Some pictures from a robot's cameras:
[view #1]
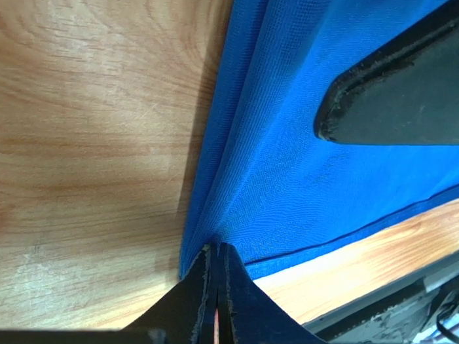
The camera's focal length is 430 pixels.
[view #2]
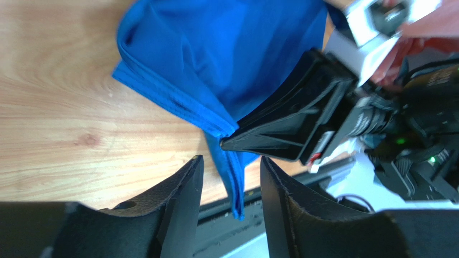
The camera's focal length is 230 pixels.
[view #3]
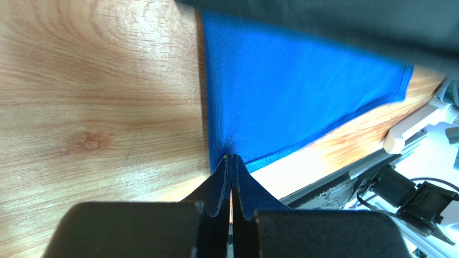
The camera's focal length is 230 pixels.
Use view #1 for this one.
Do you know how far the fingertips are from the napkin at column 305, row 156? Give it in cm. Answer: 4.7 centimeters
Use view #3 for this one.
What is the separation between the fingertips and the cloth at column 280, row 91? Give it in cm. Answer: 5.4 centimeters
